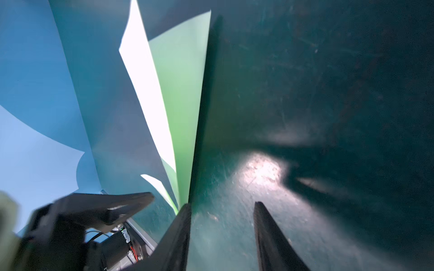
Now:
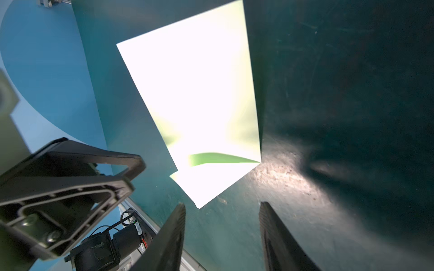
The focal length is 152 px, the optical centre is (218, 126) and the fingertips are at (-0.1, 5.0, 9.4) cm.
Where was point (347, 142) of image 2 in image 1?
[347, 173]
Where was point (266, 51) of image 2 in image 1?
[260, 66]
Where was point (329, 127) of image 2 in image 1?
[328, 154]
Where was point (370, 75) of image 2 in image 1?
[375, 104]
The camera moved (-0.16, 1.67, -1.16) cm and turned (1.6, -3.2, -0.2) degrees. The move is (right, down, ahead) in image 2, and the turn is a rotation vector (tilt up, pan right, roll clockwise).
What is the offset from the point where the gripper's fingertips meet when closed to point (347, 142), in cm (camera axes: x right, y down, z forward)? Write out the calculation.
In image 1: (347, 173)
Lens distortion: small
Corrected for the turn = (347, 173) rotated by (-1.6, 3.2, 0.2) degrees = (364, 181)
Disparity in y = 181 − 142 = 39 px
Pixels from centre = 181 − 126 = 55 px
Depth = (focal length × move down − pixels from centre × move ahead) ÷ disparity = (152 × 1.67 − 55 × (-1.16)) ÷ 39 = (253.84 − (-63.8)) ÷ 39 = 317.64 ÷ 39 = 8.1 cm
Right of the camera = (x − centre x) × depth ÷ focal length = (347 − 218) × 8.1 ÷ 152 = 6.9 cm
Down from the camera = (y − centre y) × depth ÷ focal length = (142 − 126) × 8.1 ÷ 152 = 0.9 cm
Offset = (right, down, depth) − fingertips = (6.9, 0.9, 8.1) − (-0.1, 5.0, 9.4) = (7.0, -4.1, -1.3) cm
Would closing now pinch that exact spot? no
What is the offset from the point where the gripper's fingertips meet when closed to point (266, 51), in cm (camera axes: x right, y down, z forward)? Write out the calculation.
In image 1: (260, 66)
Lens distortion: small
Corrected for the turn = (260, 66) rotated by (-1.6, 3.2, 0.2) degrees = (269, 70)
Disparity in y = 70 − 51 = 19 px
Pixels from centre = 70 − 126 = -56 px
Depth = (focal length × move down − pixels from centre × move ahead) ÷ disparity = (152 × 1.67 − (-56) × (-1.16)) ÷ 19 = (253.84 − 64.96) ÷ 19 = 188.88 ÷ 19 = 9.9 cm
Right of the camera ≈ 3.1 cm
Down from the camera ≈ -4.5 cm
Offset = (right, down, depth) − fingertips = (3.1, -4.5, 9.9) − (-0.1, 5.0, 9.4) = (3.2, -9.5, 0.5) cm
Would closing now pinch that exact spot? no
